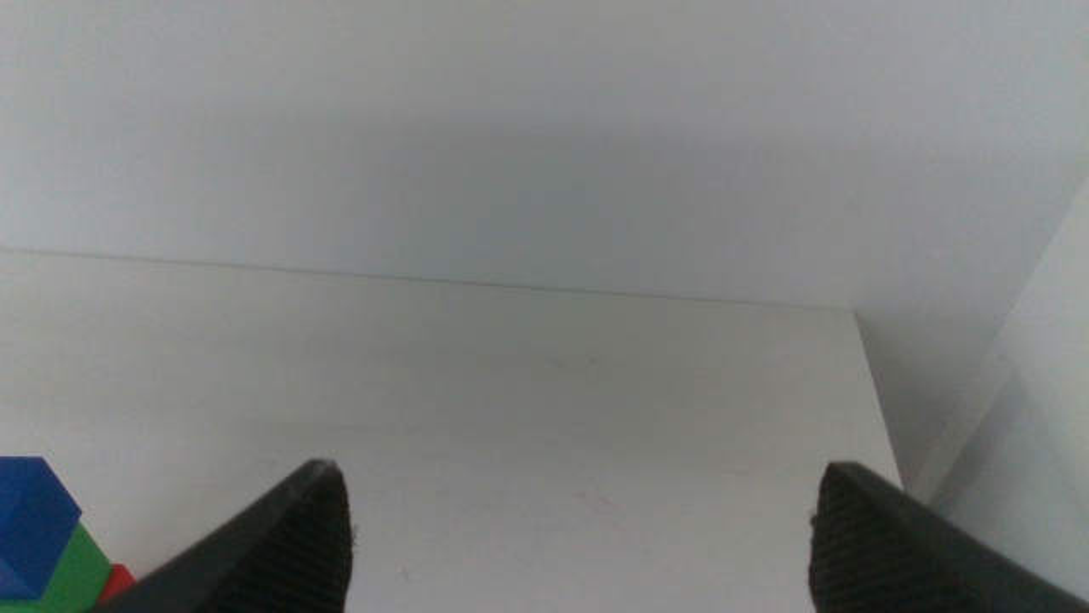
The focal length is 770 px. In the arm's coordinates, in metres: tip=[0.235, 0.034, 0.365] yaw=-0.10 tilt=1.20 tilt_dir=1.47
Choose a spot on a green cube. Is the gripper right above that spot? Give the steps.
Green cube: at (72, 571)
Going straight down, the gripper lands: below the image
Error right in the image: about -0.261 m
Error up in the image: about 0.150 m
Image right, in the arm's axes = (cos(yaw), sin(yaw)) = (cos(-0.10), sin(-0.10)) = (0.995, -0.100)
Image up, in the arm's axes = (-sin(yaw), cos(yaw)) = (0.100, 0.995)
Move = error right * image right + error up * image up = -0.261 * (0.995, -0.100) + 0.150 * (0.100, 0.995) = (-0.245, 0.175) m
Goal = tip + move = (0.235, 0.034) + (-0.245, 0.175) = (-0.010, 0.209) m
Length of the move = sqrt((-0.245)^2 + 0.175^2) = 0.301 m
Lined up (within 0.02 m)? 0.301 >= 0.02, so no
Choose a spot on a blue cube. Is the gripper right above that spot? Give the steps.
Blue cube: at (31, 521)
Going straight down, the gripper lands: below the image
Error right in the image: about -0.261 m
Error up in the image: about 0.147 m
Image right, in the arm's axes = (cos(yaw), sin(yaw)) = (cos(-0.10), sin(-0.10)) = (0.995, -0.100)
Image up, in the arm's axes = (-sin(yaw), cos(yaw)) = (0.100, 0.995)
Move = error right * image right + error up * image up = -0.261 * (0.995, -0.100) + 0.147 * (0.100, 0.995) = (-0.245, 0.172) m
Goal = tip + move = (0.235, 0.034) + (-0.245, 0.172) = (-0.010, 0.206) m
Length of the move = sqrt((-0.245)^2 + 0.172^2) = 0.299 m
Lined up (within 0.02 m)? 0.299 >= 0.02, so no
